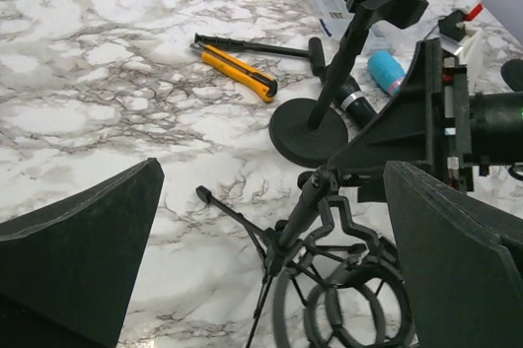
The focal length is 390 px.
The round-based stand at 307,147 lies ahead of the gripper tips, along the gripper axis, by 8.4 in.
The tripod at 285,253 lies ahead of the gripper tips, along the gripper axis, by 2.0 in.
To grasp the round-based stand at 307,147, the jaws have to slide right.
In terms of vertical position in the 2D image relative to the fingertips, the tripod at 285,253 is further down.
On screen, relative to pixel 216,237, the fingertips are higher.
